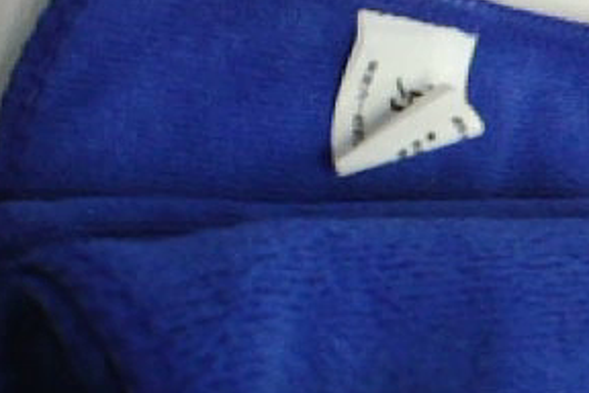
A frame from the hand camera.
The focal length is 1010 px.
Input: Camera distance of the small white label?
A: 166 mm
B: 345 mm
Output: A
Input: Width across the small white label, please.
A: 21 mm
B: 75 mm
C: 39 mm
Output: A
